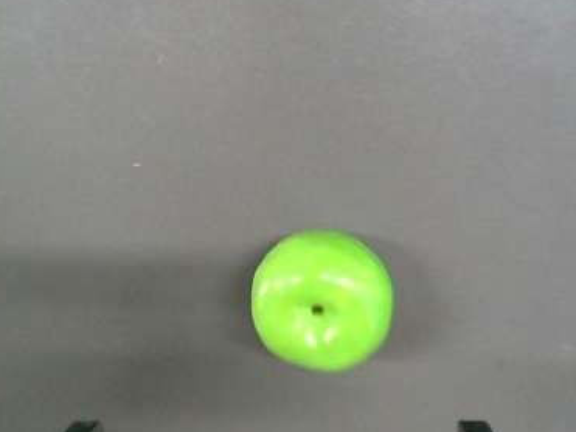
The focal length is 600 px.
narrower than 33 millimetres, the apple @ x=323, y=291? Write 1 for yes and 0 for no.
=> 0
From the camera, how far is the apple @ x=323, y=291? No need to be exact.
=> Around 0.31 metres.
